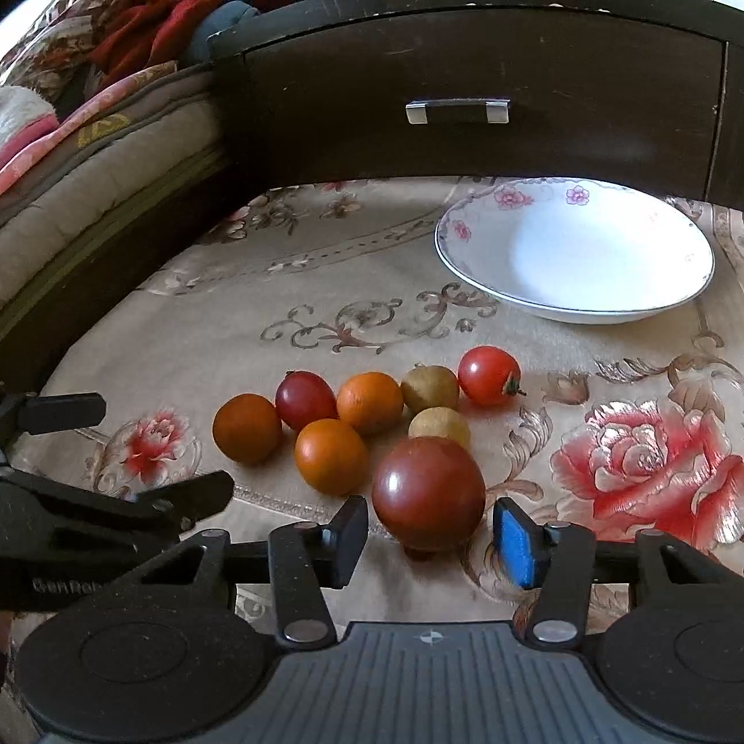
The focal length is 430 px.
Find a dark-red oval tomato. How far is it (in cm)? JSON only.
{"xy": [304, 399], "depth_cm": 19.4}
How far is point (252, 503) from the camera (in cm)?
18.6
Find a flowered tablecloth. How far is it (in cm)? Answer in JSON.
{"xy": [660, 366], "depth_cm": 20.8}
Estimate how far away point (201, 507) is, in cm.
14.0
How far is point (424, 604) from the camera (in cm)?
14.9
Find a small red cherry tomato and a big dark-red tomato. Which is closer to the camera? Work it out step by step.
Small red cherry tomato: at (487, 375), depth ≈ 19.2 cm
Big dark-red tomato: at (428, 491), depth ≈ 14.2 cm
Compare the depths: 14.2 < 19.2
Answer: big dark-red tomato
